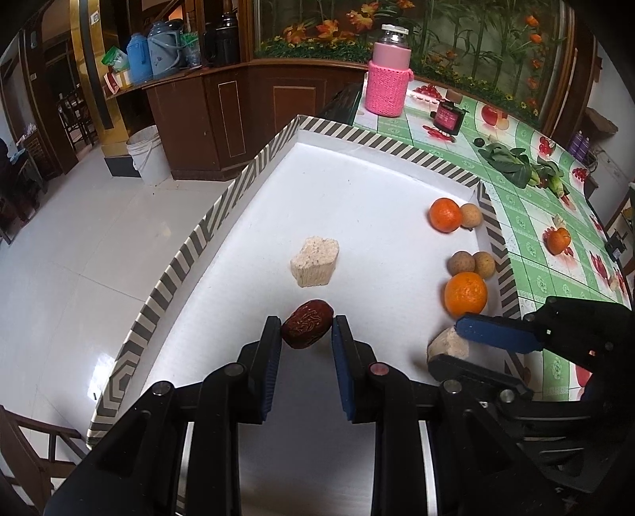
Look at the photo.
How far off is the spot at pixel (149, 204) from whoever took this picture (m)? 1.351 m.
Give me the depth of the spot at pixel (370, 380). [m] 0.074 m.
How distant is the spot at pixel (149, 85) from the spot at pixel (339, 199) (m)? 1.482 m.
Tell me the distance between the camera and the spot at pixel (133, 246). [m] 1.147 m.
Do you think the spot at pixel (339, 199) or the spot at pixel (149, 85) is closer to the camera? The spot at pixel (339, 199).
